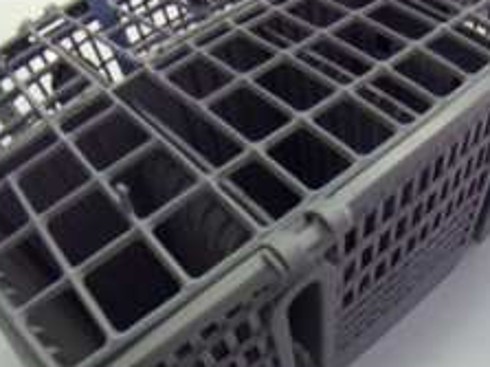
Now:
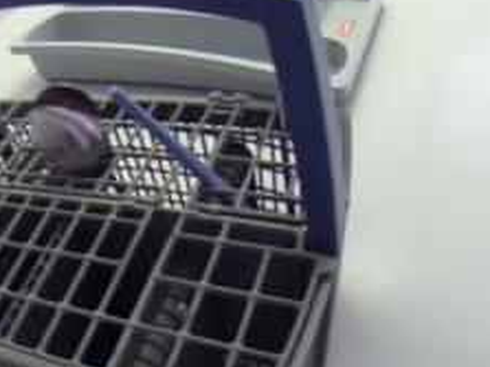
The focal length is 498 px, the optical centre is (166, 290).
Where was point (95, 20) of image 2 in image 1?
out of view
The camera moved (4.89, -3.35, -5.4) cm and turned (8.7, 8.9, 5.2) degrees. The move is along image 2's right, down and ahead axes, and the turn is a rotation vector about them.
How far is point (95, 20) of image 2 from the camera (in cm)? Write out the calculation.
In image 1: out of view, so can't triangulate
Estimated depth ~ 50.4 cm
